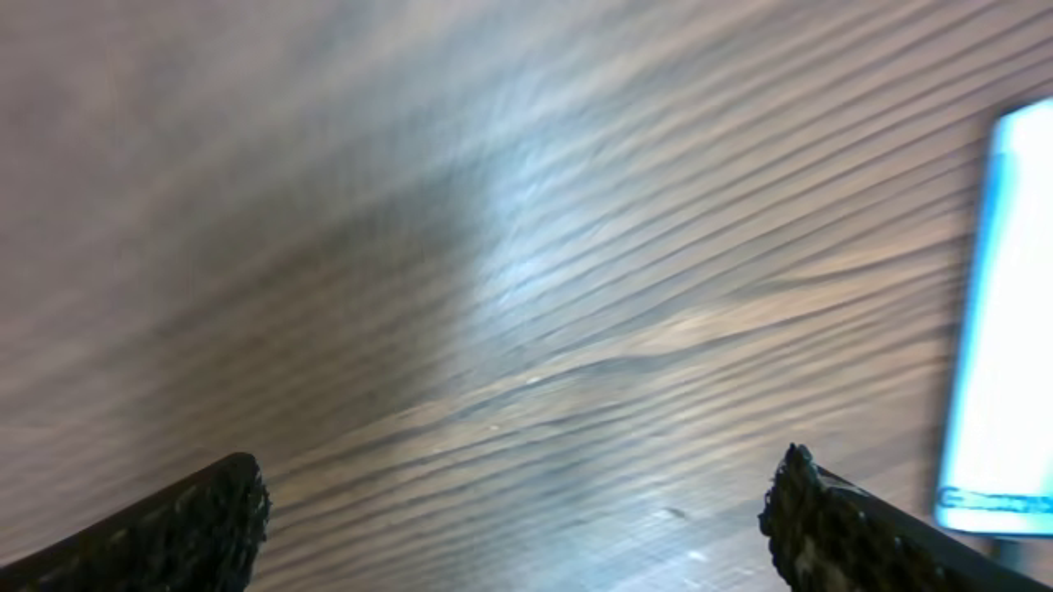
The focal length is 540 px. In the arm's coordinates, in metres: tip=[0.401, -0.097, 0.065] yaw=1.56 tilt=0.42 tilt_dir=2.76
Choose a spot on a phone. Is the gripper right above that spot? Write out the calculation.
Phone: at (996, 467)
Spot straight below the gripper: (487, 389)
Offset right in the image ≈ 0.187 m
Offset up in the image ≈ -0.034 m
Image right, in the arm's axes = (cos(yaw), sin(yaw)) = (cos(1.56), sin(1.56)) = (0.011, 1.000)
Image up, in the arm's axes = (-sin(yaw), cos(yaw)) = (-1.000, 0.011)
Move = offset right × image right + offset up × image up = 0.187 × (0.011, 1.000) + (-0.034) × (-1.000, 0.011) = (0.036, 0.187) m
Target = tip + move = (0.401, -0.097) + (0.036, 0.187) = (0.437, 0.090) m
Length of the move = √(0.036² + 0.187²) = 0.190 m
Lined up (within 0.02 m)? 0.190 ≥ 0.02, so no
